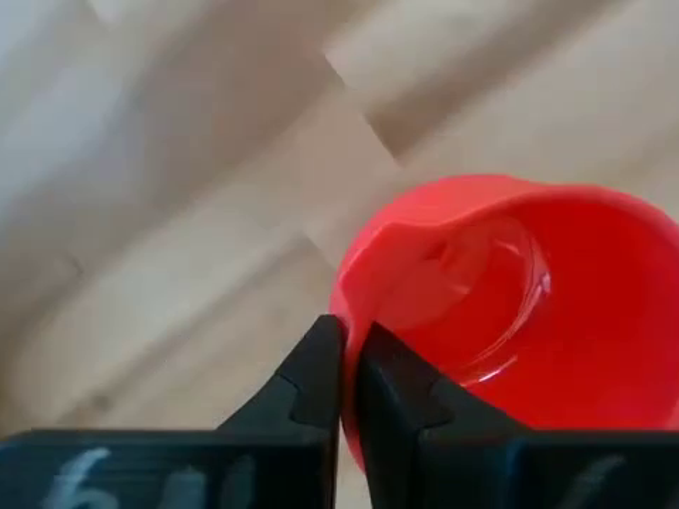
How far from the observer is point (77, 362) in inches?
6.65

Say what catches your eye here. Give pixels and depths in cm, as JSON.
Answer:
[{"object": "red measuring cup", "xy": [545, 311], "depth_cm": 13.7}]

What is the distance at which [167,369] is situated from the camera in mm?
175

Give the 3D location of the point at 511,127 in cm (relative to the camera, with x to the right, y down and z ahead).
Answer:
(5.8, -4.3, 16.0)

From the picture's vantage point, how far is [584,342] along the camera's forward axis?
13.0cm

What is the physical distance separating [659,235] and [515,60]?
0.07m

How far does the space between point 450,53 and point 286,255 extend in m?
0.09

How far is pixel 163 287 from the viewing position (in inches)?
6.41

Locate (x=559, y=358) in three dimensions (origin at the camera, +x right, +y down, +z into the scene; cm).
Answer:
(6.1, 2.9, 13.2)

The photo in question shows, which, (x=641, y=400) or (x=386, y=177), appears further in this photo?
(x=386, y=177)

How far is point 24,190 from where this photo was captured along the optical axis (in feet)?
0.47

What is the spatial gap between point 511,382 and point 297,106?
0.347 feet

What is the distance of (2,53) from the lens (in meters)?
0.13

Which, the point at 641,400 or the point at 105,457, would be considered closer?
the point at 105,457

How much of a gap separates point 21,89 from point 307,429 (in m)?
0.14

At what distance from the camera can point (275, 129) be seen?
149 millimetres

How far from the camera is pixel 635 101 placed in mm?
162

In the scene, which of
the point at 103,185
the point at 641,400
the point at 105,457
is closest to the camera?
the point at 105,457
